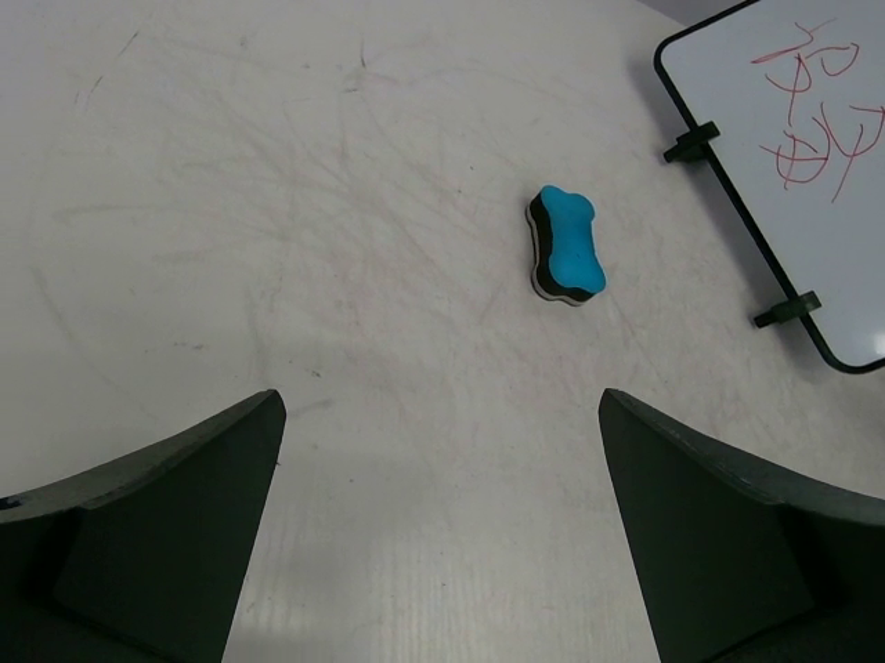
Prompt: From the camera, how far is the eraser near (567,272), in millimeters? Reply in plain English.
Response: Looking through the camera, the eraser near (567,272) is about 307 millimeters away.

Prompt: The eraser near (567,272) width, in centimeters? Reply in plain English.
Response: The real-world width of the eraser near (567,272) is close to 3.5 centimeters.

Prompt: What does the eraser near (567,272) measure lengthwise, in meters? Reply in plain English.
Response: The length of the eraser near (567,272) is about 0.071 meters.

